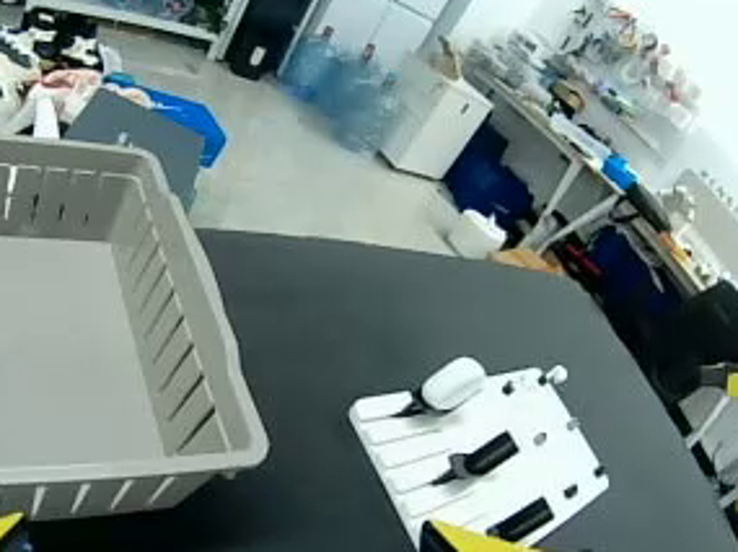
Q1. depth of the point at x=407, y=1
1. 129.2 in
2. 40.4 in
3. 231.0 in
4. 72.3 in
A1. 1

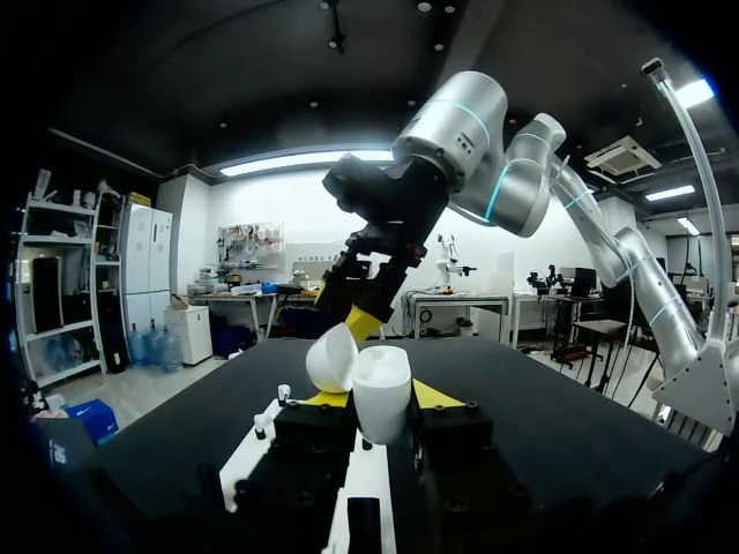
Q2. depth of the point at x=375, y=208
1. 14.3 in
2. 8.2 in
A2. 2

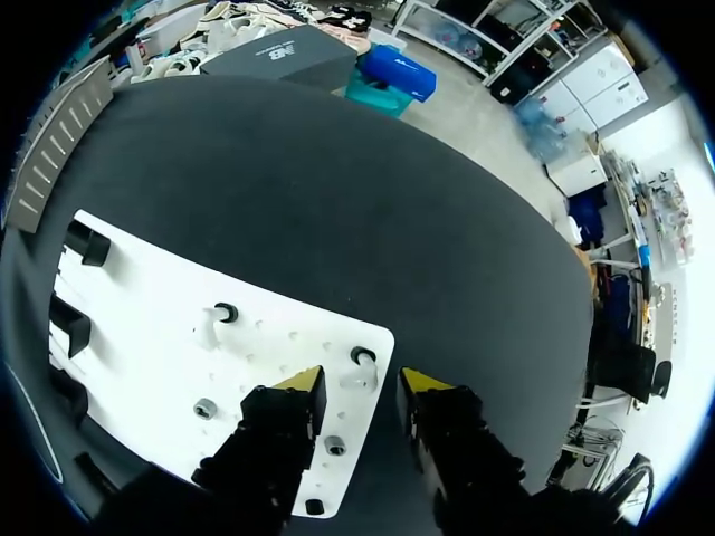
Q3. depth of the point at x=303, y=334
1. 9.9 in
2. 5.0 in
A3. 2

